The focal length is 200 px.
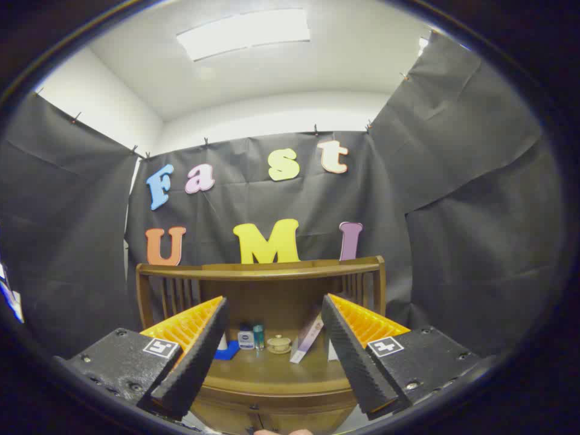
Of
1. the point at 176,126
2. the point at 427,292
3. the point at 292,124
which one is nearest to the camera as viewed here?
the point at 427,292

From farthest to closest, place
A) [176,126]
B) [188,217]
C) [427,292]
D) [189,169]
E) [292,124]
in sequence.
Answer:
[176,126]
[292,124]
[189,169]
[188,217]
[427,292]

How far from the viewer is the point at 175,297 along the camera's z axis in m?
0.484

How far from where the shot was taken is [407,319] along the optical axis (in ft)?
2.461

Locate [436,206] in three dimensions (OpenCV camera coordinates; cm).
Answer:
(65.5, -5.6, 67.7)

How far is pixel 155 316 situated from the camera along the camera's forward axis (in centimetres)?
81.1

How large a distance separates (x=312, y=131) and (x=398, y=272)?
3.814ft

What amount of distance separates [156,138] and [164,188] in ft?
4.833

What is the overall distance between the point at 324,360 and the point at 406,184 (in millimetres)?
969

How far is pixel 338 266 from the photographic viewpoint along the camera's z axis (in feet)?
1.146

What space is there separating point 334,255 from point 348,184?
45.8 cm

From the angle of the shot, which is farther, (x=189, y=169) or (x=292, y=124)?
(x=292, y=124)

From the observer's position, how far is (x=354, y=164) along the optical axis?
1100 millimetres

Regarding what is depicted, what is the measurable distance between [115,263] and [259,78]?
247.2 centimetres

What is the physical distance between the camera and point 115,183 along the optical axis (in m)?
0.905

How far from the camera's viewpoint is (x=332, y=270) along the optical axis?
32.5 cm

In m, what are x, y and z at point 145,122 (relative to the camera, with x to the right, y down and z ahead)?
(-1.744, -1.377, 1.591)

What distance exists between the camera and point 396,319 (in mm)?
779

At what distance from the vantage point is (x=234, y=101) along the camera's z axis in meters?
1.947

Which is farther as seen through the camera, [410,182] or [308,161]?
[308,161]

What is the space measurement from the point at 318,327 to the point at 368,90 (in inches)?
112.95

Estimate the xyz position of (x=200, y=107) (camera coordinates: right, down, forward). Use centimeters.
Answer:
(-112.0, -165.6, 191.9)

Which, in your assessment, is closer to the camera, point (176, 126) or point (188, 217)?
point (188, 217)
